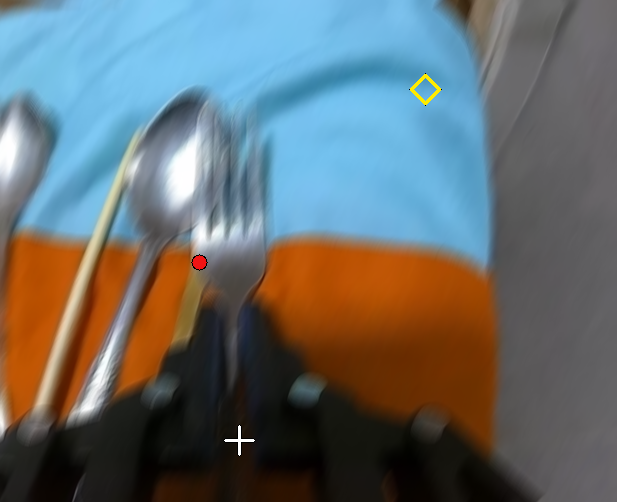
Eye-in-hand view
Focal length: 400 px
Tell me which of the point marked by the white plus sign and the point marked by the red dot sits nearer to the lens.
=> the point marked by the white plus sign
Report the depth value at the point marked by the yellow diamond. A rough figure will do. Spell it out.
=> six inches
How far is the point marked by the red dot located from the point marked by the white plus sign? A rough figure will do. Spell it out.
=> two inches
